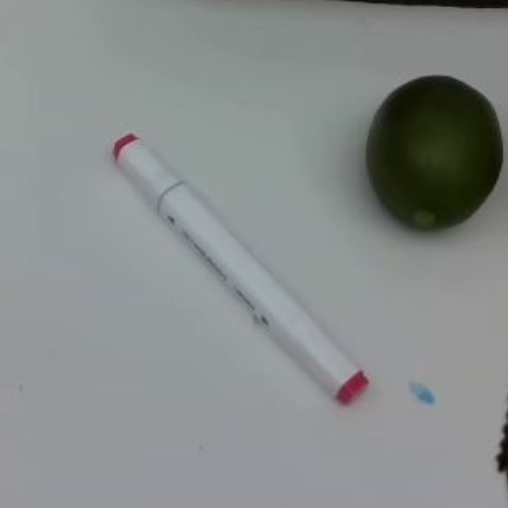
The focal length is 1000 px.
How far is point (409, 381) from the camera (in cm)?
43.2
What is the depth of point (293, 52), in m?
0.55
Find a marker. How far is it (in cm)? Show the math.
Position in the image: (235, 268)
Opposite edges: (116, 141), (357, 396)
Size in the image = √((357 - 116)² + (396 - 141)²) = 351 px
Physical size ≈ 16.0 cm
Distance = focal length · physical size / size in the image = 1000 · 16.0 / 351 = 45.6 cm
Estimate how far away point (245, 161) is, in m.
0.50
